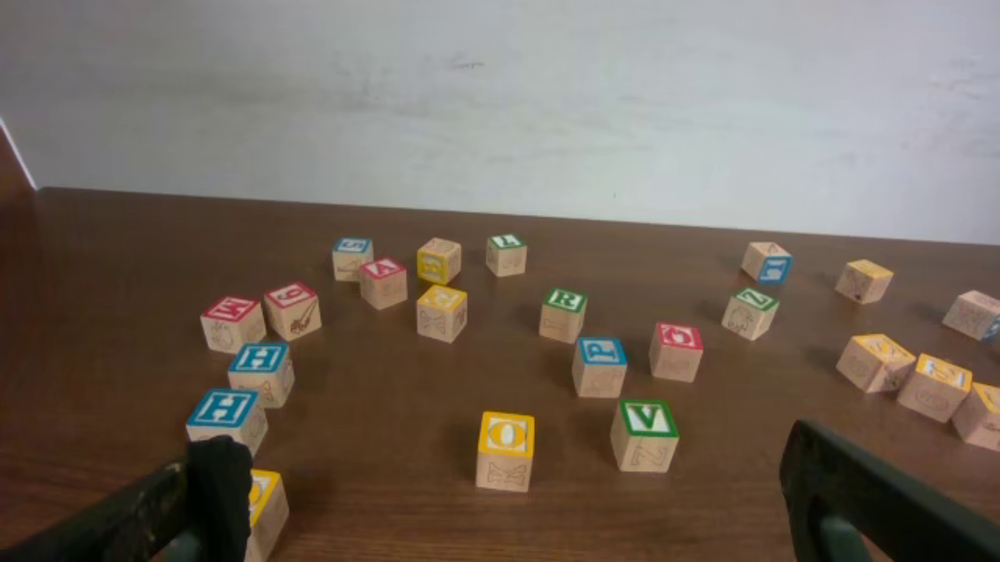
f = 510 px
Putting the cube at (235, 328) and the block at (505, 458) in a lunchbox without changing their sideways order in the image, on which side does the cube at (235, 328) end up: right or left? left
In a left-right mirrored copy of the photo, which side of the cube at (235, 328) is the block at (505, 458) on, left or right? left
